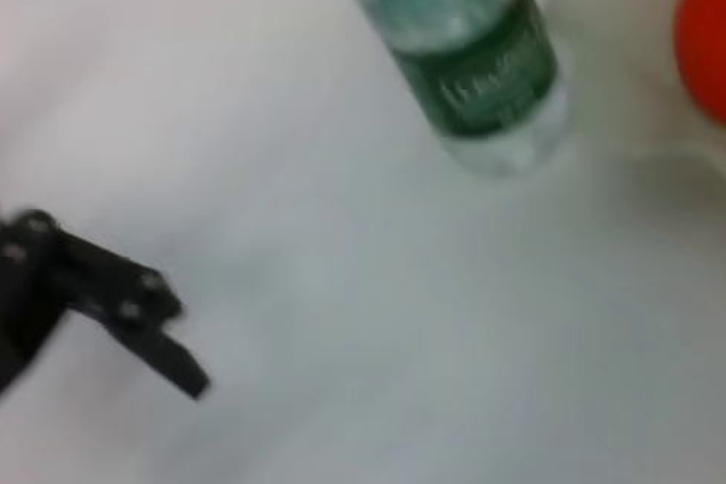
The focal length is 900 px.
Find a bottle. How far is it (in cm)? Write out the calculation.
Location: (478, 61)
Endpoints: (409, 87), (538, 9)
Size in the image = √((538 − 409)² + (87 − 9)²) = 151 px
Physical size ≈ 5.7 cm
Distance = focal length × physical size ÷ size in the image = 900 × 5.7 ÷ 151 = 34.0 cm
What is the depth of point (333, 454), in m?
0.357
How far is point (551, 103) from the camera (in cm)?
37.2
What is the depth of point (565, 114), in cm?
38.8
